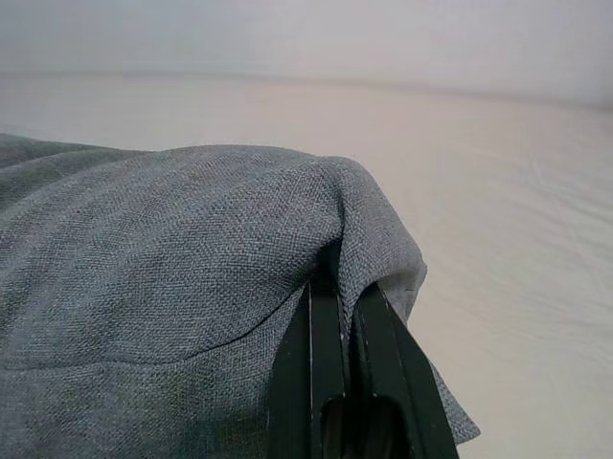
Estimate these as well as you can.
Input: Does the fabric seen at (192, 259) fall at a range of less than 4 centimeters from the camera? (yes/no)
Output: no
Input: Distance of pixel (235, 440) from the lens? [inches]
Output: The distance from the camera to pixel (235, 440) is 3.6 inches.
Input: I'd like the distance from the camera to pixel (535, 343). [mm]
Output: From the viewpoint of this photo, pixel (535, 343) is 402 millimeters away.
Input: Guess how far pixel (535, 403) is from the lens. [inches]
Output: The camera is separated from pixel (535, 403) by 14.0 inches.
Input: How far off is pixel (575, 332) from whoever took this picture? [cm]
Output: Pixel (575, 332) sits 41.9 centimeters from the camera.
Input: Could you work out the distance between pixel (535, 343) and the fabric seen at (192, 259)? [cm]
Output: The straight-line distance between pixel (535, 343) and the fabric seen at (192, 259) is 42.1 centimeters.
